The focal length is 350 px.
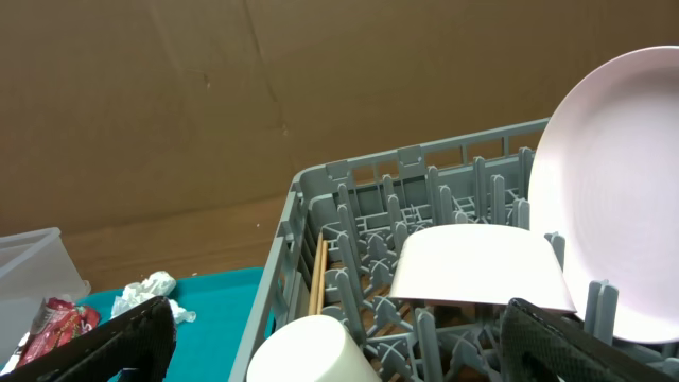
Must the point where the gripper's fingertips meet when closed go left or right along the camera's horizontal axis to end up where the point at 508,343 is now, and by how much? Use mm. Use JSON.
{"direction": "right", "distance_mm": 47}

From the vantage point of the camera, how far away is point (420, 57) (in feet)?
1.755

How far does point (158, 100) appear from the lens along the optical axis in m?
0.591

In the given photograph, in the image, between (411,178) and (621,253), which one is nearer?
(621,253)

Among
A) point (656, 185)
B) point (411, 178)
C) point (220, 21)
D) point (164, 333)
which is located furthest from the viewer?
point (220, 21)

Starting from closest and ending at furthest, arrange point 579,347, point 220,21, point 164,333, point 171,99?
point 579,347 → point 164,333 → point 220,21 → point 171,99

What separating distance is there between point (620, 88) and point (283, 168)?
490 millimetres

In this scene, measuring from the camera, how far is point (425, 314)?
20.5 cm

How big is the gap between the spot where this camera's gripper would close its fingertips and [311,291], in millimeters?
261

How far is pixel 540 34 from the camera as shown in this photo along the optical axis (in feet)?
1.674

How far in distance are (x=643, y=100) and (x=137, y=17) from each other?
640 millimetres

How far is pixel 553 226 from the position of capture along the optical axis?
0.284 m

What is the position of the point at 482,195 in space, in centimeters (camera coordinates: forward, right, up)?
(42.2, 17.9, -0.8)

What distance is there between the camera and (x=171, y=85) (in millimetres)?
579

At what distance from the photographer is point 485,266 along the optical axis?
200mm

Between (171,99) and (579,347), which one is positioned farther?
(171,99)

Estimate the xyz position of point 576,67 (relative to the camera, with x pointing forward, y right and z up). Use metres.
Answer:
(0.526, 0.371, 0.189)

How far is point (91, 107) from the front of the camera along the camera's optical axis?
60.5cm

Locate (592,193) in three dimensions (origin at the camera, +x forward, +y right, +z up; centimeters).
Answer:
(26.4, 19.8, -0.3)

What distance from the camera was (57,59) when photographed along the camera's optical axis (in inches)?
22.59

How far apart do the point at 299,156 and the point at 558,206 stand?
1.389 feet

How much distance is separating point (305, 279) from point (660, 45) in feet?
2.026

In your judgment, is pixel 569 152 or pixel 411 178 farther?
pixel 411 178

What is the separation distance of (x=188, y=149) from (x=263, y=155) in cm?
13.9

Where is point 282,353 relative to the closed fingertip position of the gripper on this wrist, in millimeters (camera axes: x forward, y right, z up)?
(83, -28, -50)

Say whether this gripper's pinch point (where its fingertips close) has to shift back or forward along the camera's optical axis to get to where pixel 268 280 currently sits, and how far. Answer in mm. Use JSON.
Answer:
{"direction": "forward", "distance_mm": 162}

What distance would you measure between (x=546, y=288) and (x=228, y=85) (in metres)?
0.536
